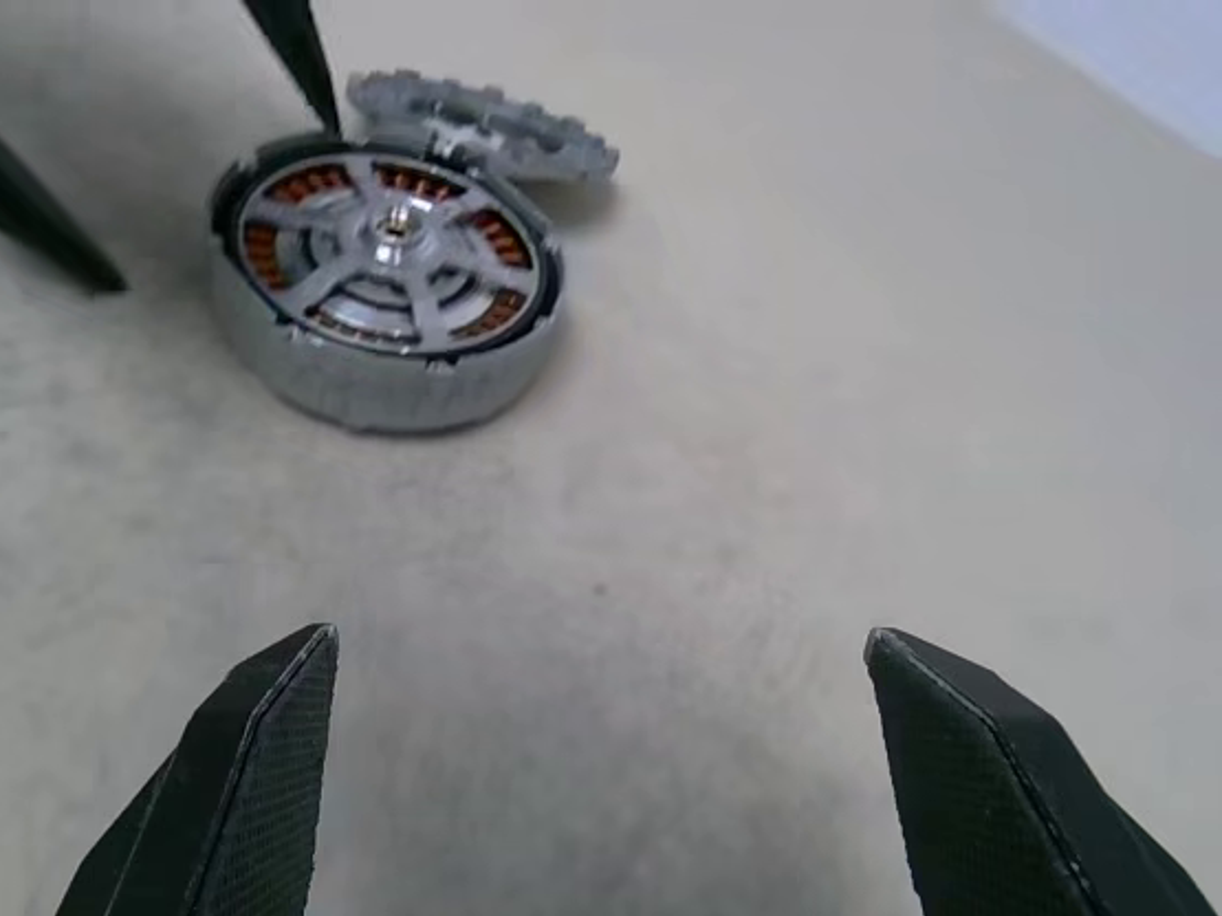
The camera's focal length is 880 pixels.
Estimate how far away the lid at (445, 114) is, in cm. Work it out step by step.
Actual size ~ 8.8 cm
Opposite edges: (349, 83), (615, 170)
Size in pixels = sqrt((615 - 349)**2 + (170 - 83)**2) = 280 px
Distance = focal length * actual size / size in pixels = 880 * 8.8 / 280 = 27.7 cm
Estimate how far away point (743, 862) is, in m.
0.16
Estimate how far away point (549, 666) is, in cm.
18.2
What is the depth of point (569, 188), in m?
0.29
